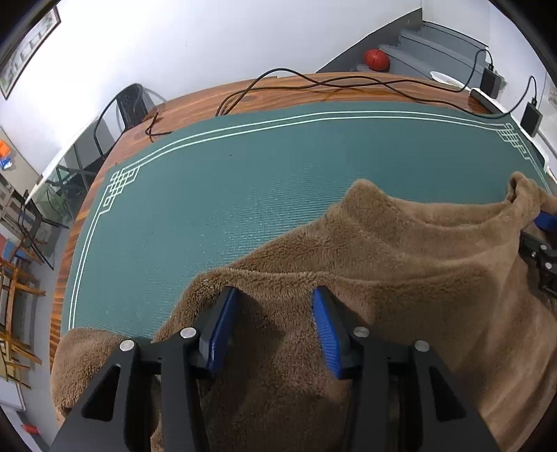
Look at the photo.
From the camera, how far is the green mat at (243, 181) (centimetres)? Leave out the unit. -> 18.9
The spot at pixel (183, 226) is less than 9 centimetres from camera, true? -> no
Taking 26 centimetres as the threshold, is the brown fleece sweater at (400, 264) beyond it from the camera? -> no
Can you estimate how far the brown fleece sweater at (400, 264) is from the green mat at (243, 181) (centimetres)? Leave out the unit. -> 14.6
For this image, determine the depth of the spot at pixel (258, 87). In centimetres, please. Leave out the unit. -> 30.2
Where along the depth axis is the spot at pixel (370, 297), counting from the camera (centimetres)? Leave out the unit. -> 10.1
